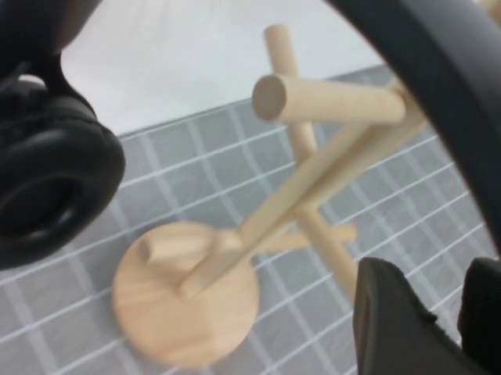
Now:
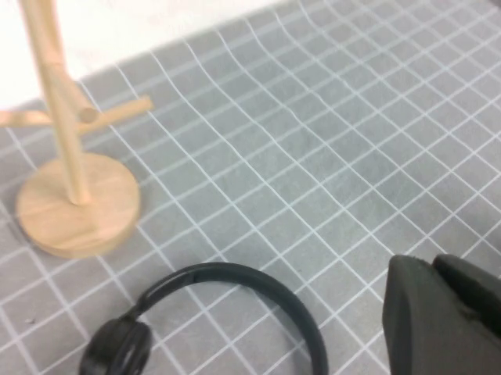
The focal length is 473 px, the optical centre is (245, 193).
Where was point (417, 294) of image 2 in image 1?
on the gripper
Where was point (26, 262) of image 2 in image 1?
[113, 367]
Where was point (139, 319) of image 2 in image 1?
out of view
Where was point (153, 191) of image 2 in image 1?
[265, 281]
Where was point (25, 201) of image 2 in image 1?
[122, 282]
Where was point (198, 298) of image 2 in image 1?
out of view
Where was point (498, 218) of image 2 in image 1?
out of view
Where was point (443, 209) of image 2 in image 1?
out of view
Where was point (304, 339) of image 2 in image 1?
out of view
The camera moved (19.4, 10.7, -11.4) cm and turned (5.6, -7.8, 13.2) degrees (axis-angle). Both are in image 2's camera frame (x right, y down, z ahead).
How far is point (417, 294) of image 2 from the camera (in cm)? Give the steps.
In image 1: it moves with the camera, so can't triangulate
Estimated depth: about 9.2 cm
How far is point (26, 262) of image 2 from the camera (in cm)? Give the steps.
In image 1: (113, 367)
Lens distortion: small
Without the rotation = (113, 367) rotated by (-5.6, 7.8, -13.2) degrees = (224, 436)
Shift in x = 224 - 26 = 198 px
Pixels from centre = 224 - 245 = -21 px
Depth = (focal length * move right - pixels from centre * move ahead) / shift = (473 * 19.4 - (-21) * (-11.4)) / 198 = (9176.2 - 239.4) / 198 = 8936.8 / 198 = 45.1 cm
